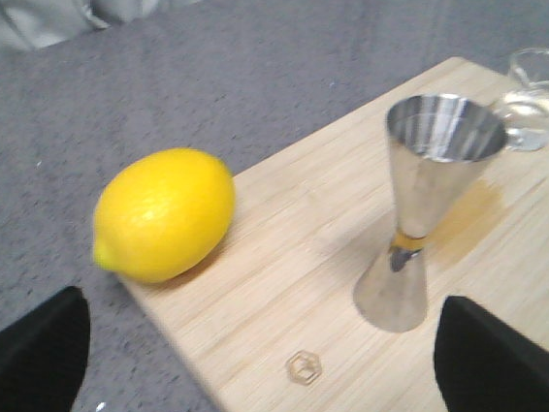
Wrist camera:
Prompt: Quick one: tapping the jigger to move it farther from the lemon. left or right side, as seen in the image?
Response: left

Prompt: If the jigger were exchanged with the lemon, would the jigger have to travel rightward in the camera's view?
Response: no

